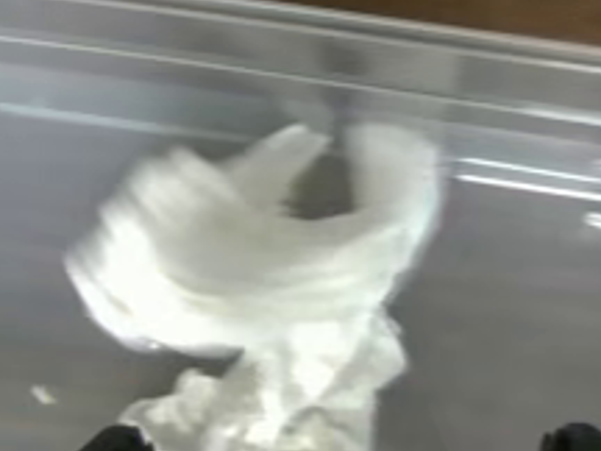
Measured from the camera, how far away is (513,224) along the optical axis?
0.265m

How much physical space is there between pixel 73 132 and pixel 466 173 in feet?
0.389

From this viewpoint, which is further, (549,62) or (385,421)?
(385,421)

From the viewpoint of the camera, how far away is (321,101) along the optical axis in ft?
0.792

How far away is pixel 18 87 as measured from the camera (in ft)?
0.903

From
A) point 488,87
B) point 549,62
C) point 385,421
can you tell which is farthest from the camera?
point 385,421

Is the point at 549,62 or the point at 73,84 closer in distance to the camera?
the point at 549,62

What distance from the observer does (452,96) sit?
7.98 inches

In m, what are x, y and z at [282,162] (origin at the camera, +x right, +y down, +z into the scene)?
(-0.005, -0.018, 0.263)

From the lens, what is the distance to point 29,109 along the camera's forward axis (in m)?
0.276

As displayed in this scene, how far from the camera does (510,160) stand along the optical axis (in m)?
0.266

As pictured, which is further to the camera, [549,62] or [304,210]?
[304,210]

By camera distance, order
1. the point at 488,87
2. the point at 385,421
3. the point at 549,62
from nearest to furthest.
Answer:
1. the point at 549,62
2. the point at 488,87
3. the point at 385,421

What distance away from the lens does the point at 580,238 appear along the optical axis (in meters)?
0.264

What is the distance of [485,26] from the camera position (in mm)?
278

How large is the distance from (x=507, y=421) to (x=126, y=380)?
109 millimetres

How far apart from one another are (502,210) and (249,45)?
0.329 ft

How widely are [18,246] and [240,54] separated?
3.98 inches

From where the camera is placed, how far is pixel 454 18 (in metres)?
0.279

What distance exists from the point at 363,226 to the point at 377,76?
0.173 ft

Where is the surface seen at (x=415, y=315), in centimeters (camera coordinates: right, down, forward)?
(3.4, 2.6, 26.3)

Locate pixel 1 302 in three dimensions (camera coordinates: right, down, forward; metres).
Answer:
(-0.087, 0.022, 0.270)

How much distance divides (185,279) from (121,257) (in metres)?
0.018
